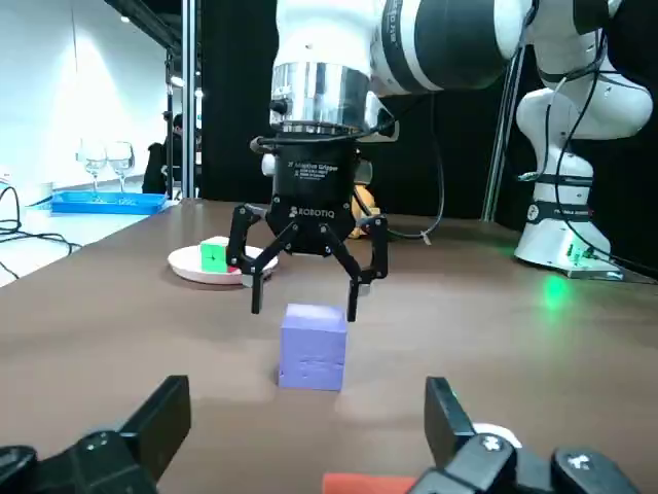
Input: closest to cam between the purple block seen at <314, 345> and the spot at <461, 122>?
(A) the purple block seen at <314, 345> (B) the spot at <461, 122>
Output: A
